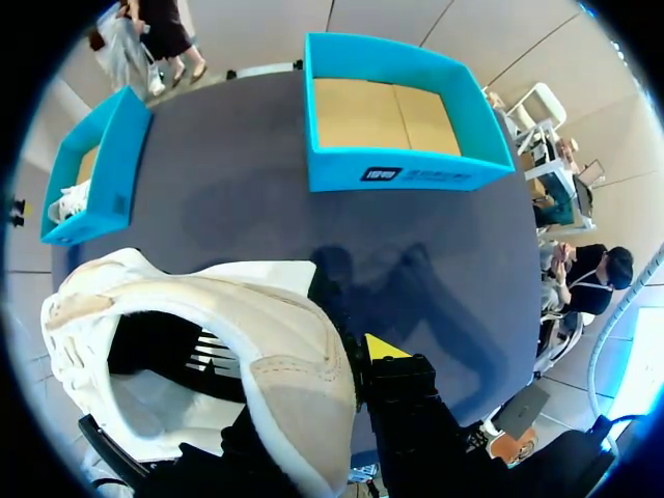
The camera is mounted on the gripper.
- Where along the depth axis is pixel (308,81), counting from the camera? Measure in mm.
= 232
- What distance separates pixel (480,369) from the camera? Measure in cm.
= 42.2
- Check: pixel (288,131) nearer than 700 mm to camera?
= Yes
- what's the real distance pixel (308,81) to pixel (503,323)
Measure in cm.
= 66.1
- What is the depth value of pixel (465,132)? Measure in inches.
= 15.8
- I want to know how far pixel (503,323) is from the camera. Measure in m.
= 0.442
